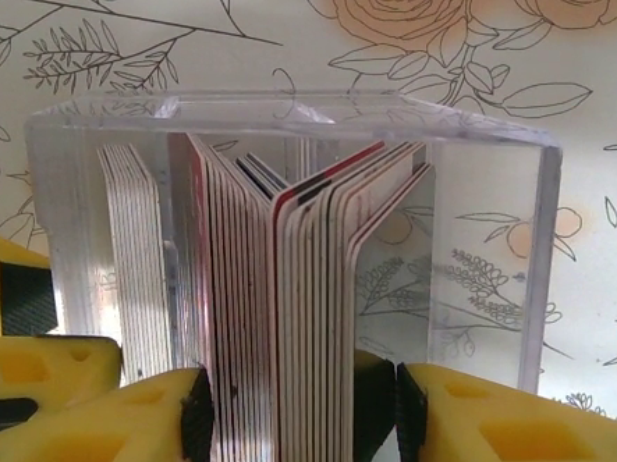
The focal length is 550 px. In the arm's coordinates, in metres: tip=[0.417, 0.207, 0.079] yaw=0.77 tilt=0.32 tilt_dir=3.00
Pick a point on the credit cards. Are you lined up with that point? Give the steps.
Credit cards: at (293, 309)
Where the gripper would land: (303, 390)
Gap right in the picture ~ 0.000 m
Gap up in the picture ~ 0.017 m
Picture right, in the arm's axes = (cos(yaw), sin(yaw)) = (cos(0.77), sin(0.77)) = (0.718, 0.696)
Picture up, in the arm's axes = (-sin(yaw), cos(yaw)) = (-0.696, 0.718)
Move = gap right * picture right + gap up * picture up = 0.000 * (0.718, 0.696) + 0.017 * (-0.696, 0.718) = (-0.012, 0.012) m
Goal = tip + move = (0.417, 0.207) + (-0.012, 0.012) = (0.405, 0.219) m
Distance to move = sqrt((-0.012)**2 + 0.012**2) = 0.017 m
Lined up (within 0.02 m)? 0.017 < 0.02, so yes
